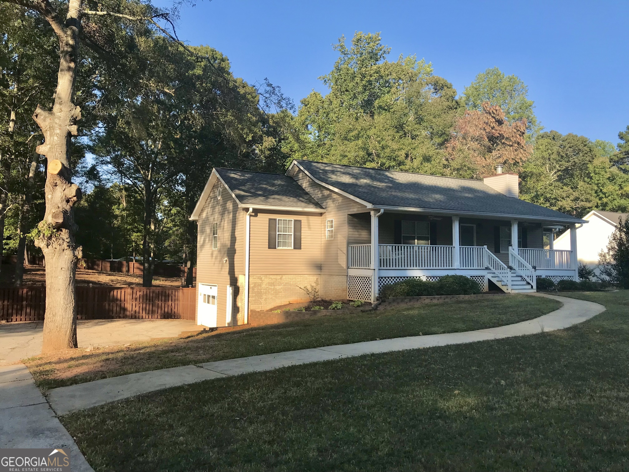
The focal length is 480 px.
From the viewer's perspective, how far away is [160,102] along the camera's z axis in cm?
1944

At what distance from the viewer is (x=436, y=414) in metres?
5.46

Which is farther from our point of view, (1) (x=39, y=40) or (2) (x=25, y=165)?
(2) (x=25, y=165)

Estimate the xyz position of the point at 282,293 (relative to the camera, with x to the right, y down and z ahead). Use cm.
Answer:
(-126, 228, 1900)

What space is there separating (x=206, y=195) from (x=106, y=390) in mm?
17343

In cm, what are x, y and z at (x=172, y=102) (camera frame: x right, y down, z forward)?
(-700, -654, 2369)

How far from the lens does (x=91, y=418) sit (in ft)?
17.8

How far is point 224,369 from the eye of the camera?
7.87 meters

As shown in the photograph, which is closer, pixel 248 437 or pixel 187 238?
pixel 248 437

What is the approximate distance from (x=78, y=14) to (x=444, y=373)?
38.2ft

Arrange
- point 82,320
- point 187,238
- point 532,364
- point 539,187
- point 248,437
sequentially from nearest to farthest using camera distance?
point 248,437 → point 532,364 → point 82,320 → point 187,238 → point 539,187

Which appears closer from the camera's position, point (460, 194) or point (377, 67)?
point (460, 194)

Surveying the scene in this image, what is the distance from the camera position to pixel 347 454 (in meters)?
4.40

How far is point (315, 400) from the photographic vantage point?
236 inches

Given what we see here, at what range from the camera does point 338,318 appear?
14781 mm

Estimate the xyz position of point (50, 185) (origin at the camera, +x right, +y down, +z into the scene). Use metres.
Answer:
(-5.81, -1.10, 10.62)

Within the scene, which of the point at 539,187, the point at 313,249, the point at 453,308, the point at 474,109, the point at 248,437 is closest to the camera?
the point at 248,437

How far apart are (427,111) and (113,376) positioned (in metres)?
51.0

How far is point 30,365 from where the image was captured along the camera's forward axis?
8.93 meters

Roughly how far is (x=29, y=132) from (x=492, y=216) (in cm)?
2306

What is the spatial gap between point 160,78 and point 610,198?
5018cm

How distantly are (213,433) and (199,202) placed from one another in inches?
789

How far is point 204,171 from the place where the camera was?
3167cm
